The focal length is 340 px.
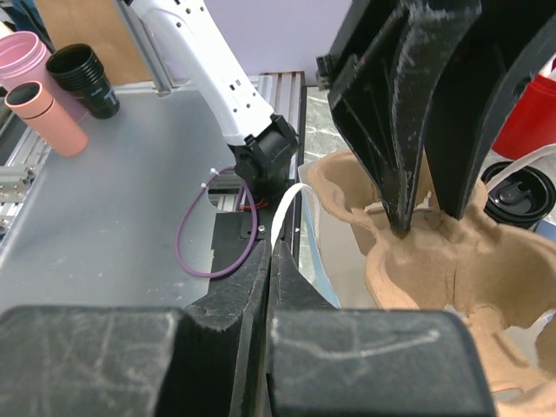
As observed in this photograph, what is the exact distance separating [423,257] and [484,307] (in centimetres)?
5.1

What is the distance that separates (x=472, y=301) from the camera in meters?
0.192

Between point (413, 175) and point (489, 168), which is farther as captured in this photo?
point (489, 168)

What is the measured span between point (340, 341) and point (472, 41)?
0.163 meters

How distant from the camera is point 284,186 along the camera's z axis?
56.0cm

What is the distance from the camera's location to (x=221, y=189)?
58.9cm

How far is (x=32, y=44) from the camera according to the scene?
0.633m

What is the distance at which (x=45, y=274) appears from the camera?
544mm

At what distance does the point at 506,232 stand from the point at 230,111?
0.331 metres

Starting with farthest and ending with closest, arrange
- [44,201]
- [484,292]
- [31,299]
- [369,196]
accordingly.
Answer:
[44,201] > [31,299] > [369,196] > [484,292]

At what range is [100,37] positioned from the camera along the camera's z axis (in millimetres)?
714

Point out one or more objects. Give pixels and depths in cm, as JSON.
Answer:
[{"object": "brown pulp cup carrier", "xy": [434, 261], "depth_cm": 18.2}, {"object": "takeout coffee", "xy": [519, 193], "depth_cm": 46.3}]

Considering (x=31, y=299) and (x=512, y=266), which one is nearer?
(x=512, y=266)

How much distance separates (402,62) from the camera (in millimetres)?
120

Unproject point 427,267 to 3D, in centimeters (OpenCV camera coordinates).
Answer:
(7.7, 3.3, 18.3)

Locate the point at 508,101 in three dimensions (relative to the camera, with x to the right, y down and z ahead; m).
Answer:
(0.099, -0.047, 0.149)

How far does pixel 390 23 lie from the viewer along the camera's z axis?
118 millimetres

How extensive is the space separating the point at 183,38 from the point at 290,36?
0.356 meters
